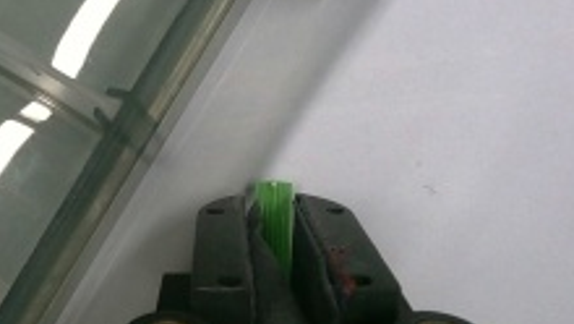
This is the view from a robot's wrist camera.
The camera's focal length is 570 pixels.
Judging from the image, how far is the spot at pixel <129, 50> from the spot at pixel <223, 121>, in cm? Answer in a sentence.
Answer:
The spot at pixel <129, 50> and the spot at pixel <223, 121> are 2.3 cm apart.
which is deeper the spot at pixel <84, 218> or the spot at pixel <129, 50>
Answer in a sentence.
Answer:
For the spot at pixel <84, 218> versus the spot at pixel <129, 50>, the deeper object is the spot at pixel <129, 50>.
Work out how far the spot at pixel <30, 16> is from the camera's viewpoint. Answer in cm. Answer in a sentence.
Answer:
The spot at pixel <30, 16> has a depth from the camera of 10.9 cm.
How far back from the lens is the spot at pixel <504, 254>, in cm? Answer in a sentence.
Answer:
The spot at pixel <504, 254> is at a depth of 11.6 cm.
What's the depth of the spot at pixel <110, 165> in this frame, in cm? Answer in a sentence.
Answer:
The camera depth at the spot at pixel <110, 165> is 7.2 cm.
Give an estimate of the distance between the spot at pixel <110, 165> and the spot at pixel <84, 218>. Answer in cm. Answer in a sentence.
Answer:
The actual distance between the spot at pixel <110, 165> and the spot at pixel <84, 218> is close to 0.8 cm.
